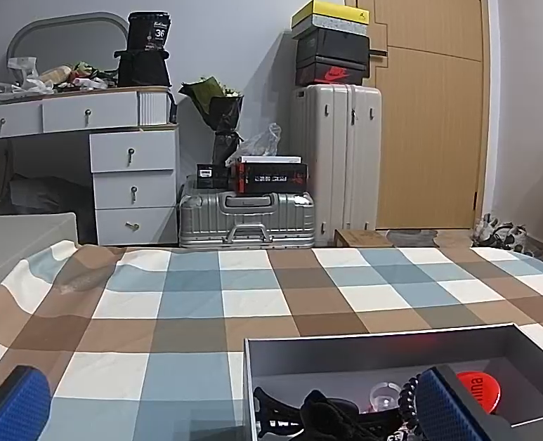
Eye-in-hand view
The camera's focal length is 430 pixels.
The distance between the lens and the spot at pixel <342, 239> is 5.4 ft.
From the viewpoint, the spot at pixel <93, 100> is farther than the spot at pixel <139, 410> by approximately 4.2 ft.
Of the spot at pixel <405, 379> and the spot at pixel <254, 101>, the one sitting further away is the spot at pixel <254, 101>.
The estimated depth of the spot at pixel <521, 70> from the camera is 6.8 ft.
